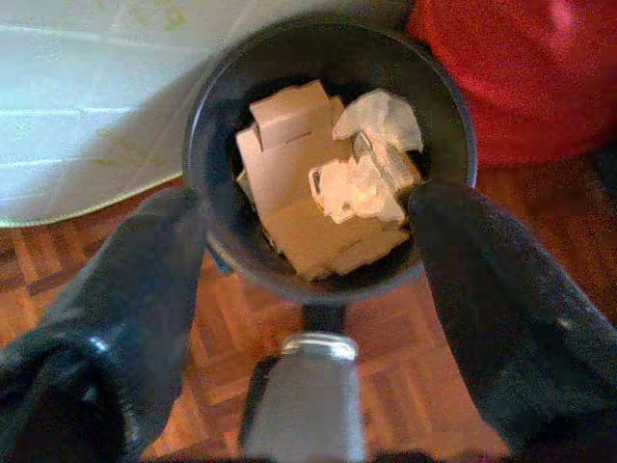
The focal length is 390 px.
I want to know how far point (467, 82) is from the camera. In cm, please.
36.1 centimetres
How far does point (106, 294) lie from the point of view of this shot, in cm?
5.9 centimetres
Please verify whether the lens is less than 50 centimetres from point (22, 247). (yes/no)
no
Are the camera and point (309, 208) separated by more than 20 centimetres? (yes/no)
yes
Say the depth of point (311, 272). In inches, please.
18.8 inches
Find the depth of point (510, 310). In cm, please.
6.1 centimetres
